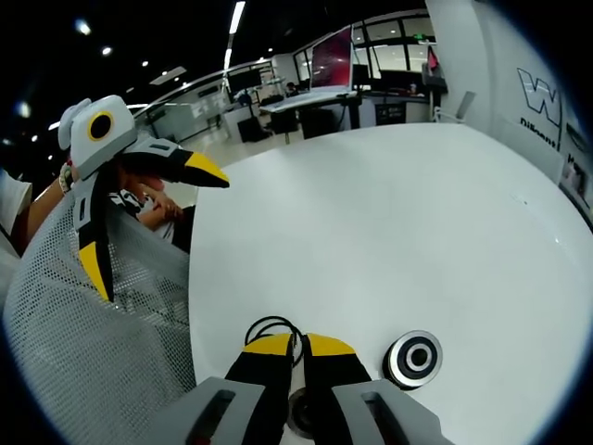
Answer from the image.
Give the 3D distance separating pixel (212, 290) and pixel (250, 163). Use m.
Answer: About 0.332 metres.
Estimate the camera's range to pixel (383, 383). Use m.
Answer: About 0.051 metres.
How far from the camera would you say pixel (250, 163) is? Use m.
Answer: About 0.429 metres.
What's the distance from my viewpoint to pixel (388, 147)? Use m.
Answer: About 0.384 metres.
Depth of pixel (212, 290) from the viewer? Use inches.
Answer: About 7.4 inches.
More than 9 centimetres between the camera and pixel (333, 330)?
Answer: Yes.
